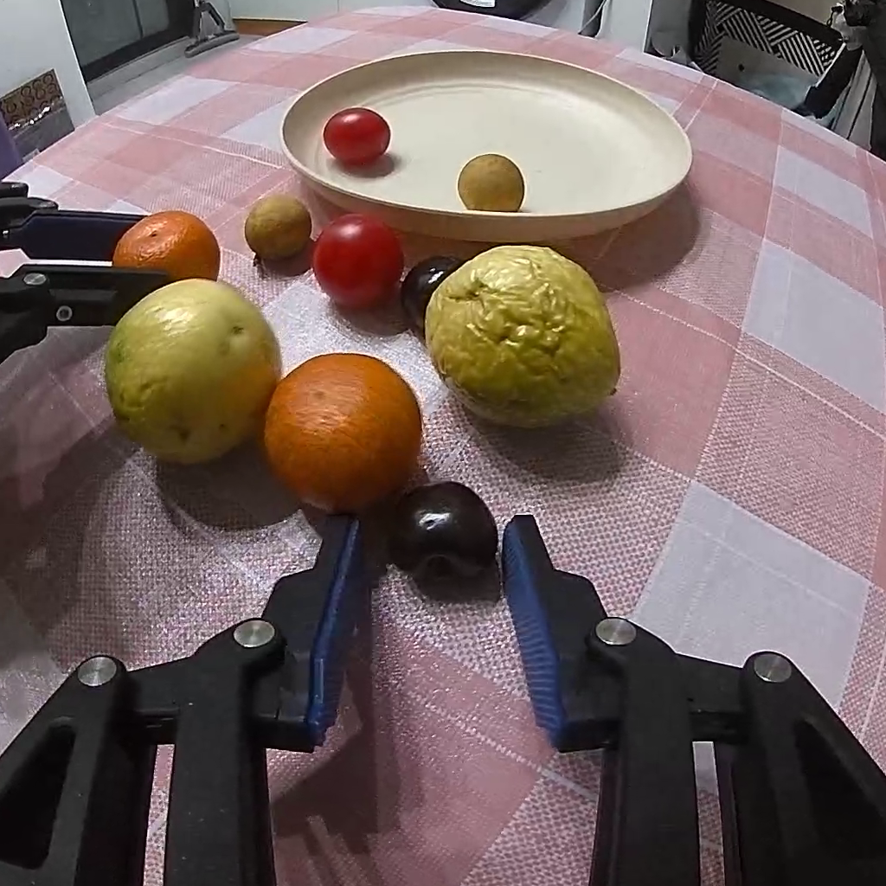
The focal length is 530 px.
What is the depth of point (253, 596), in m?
0.125
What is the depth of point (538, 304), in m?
0.122
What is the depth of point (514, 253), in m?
0.130
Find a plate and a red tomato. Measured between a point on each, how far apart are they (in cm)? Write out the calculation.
Plate: at (601, 154), depth ≈ 24.6 cm
Red tomato: at (356, 260), depth ≈ 16.6 cm
Gap across the image ≈ 14.1 cm
Depth gap = 24.6 - 16.6 = 8.0 cm
Distance = sqrt(gap across the image^2 + depth gap^2) = sqrt(14.1^2 + 8.0^2) = 16.2 cm
